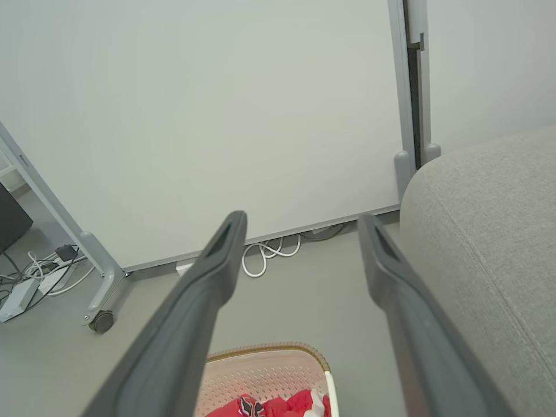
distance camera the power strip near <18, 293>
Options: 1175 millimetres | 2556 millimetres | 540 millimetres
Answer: 1175 millimetres
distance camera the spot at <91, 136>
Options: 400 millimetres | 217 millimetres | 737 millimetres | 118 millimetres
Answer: 737 millimetres
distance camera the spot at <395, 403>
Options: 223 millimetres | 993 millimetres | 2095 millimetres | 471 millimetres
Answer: 471 millimetres
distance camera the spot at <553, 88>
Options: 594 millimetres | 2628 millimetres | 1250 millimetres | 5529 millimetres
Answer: 594 millimetres
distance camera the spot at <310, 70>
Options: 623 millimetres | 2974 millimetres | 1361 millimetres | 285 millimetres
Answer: 623 millimetres
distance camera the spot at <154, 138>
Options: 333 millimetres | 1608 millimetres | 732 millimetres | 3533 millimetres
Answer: 732 millimetres
